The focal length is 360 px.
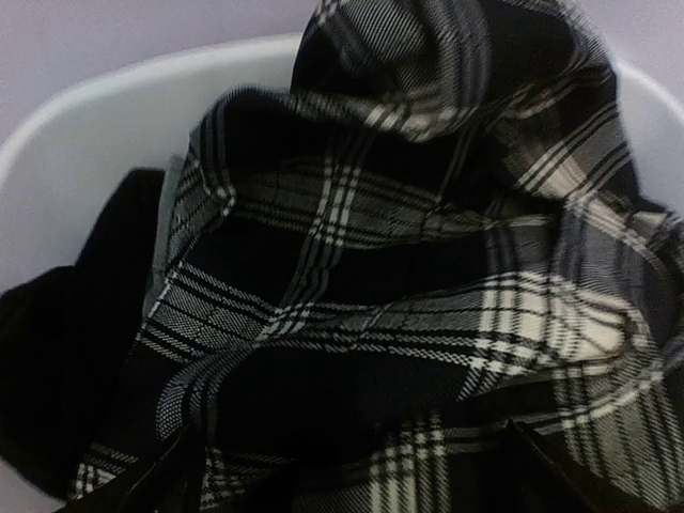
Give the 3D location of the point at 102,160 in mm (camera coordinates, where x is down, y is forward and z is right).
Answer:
(-47, 133, -112)

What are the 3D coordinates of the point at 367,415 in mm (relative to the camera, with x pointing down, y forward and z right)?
(41, 92, 5)

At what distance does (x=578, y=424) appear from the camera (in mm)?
85

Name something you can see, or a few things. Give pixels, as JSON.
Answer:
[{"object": "plaid skirt", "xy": [386, 299]}]

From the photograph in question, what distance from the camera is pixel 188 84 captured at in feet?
0.408

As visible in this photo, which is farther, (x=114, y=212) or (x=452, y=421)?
(x=114, y=212)

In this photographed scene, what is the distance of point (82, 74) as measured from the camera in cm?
12.9

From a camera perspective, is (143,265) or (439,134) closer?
(439,134)

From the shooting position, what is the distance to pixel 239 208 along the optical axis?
0.160m

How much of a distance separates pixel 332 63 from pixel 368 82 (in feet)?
0.046

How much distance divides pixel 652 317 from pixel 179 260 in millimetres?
186

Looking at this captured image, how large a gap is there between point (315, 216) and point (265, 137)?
4.5cm

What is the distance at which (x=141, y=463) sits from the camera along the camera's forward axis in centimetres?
6.8

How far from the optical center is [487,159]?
17.2 cm

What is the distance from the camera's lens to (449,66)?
9.8cm

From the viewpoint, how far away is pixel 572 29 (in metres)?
0.099

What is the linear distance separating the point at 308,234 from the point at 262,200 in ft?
0.087

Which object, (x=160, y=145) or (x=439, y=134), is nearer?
(x=439, y=134)
